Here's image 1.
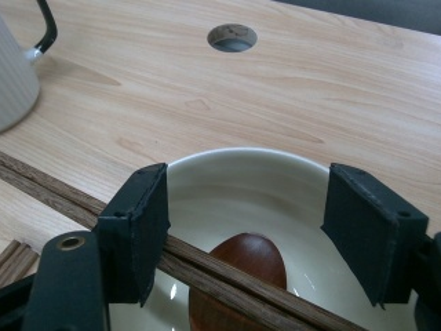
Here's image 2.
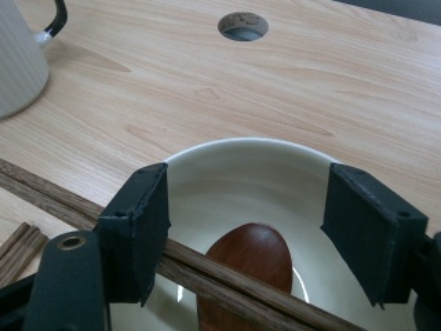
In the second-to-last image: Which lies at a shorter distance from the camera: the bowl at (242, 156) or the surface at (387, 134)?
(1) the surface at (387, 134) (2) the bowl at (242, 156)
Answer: 2
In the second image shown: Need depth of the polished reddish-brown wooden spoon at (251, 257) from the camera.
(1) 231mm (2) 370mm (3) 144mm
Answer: 3
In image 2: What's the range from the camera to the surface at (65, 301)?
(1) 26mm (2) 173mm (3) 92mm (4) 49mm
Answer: 4
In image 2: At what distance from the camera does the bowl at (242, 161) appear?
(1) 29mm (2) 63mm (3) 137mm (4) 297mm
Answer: 3
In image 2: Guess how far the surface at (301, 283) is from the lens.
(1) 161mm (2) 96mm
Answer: 1
